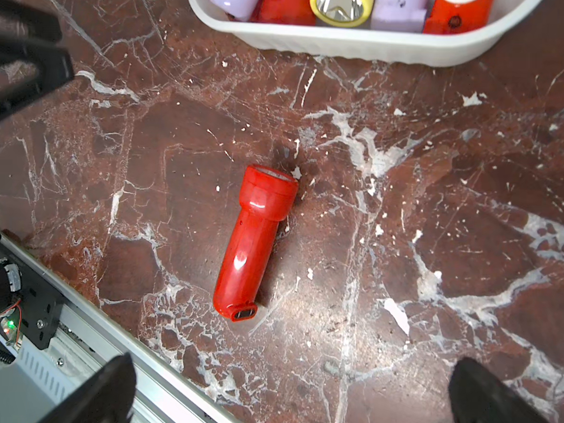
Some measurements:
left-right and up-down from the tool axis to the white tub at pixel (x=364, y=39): 44 mm to the right and 77 mm up.
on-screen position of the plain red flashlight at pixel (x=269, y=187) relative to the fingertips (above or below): Above.
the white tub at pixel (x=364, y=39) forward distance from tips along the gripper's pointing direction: 150 mm.
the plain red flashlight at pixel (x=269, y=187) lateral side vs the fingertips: Left.
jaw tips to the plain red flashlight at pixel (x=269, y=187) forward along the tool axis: 156 mm.
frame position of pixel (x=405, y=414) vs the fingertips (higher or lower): Lower.
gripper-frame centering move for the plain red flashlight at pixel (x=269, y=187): 17 mm to the left and 20 mm down.
